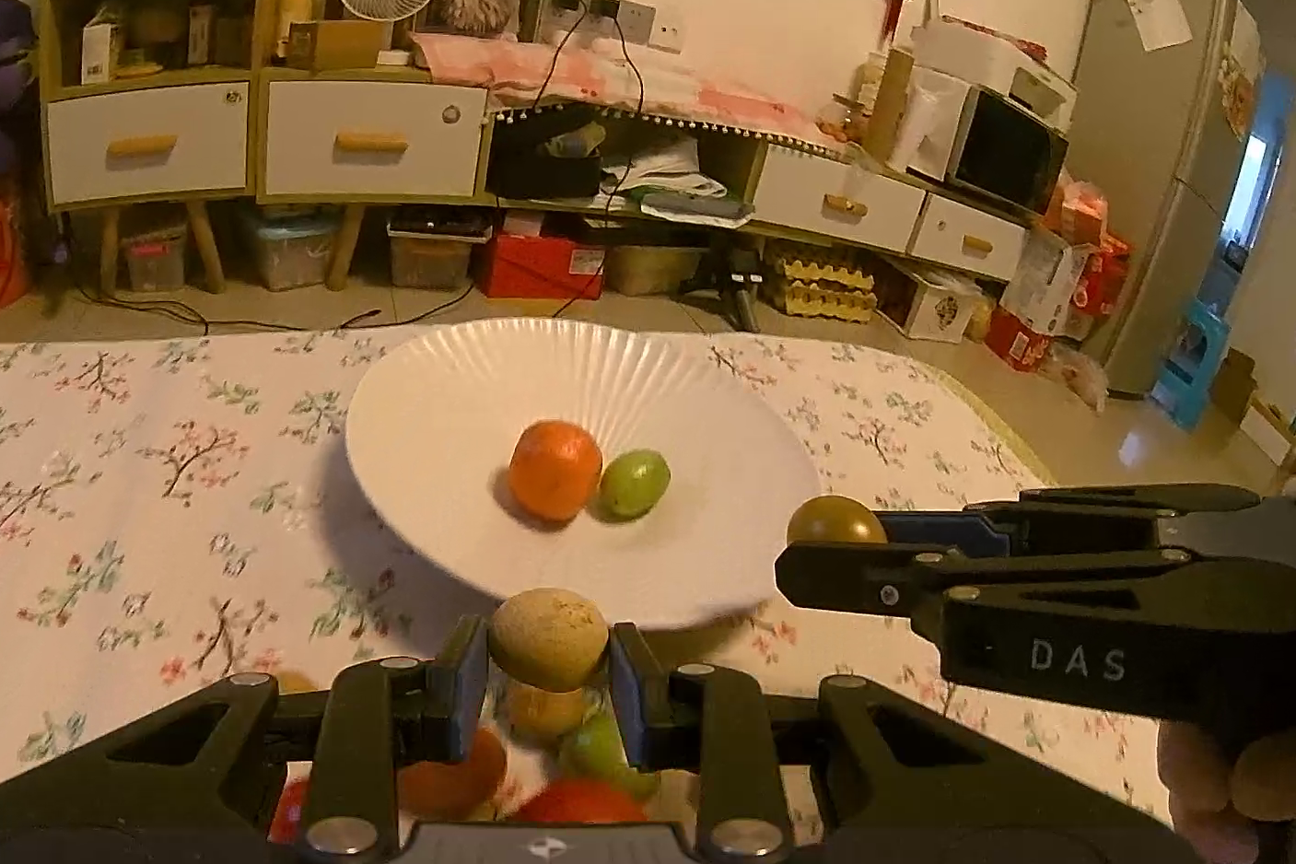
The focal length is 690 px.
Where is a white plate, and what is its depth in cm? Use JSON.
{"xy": [420, 438], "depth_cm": 29.5}
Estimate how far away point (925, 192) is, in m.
1.30
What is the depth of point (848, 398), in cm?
45.0
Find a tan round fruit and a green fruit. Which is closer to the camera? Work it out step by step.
Tan round fruit: at (549, 638), depth ≈ 14.3 cm
Green fruit: at (634, 482), depth ≈ 29.8 cm
Comparison: 14.3 < 29.8
Closer: tan round fruit
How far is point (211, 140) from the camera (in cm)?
91.5
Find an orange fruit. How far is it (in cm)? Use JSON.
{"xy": [555, 468], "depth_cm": 28.0}
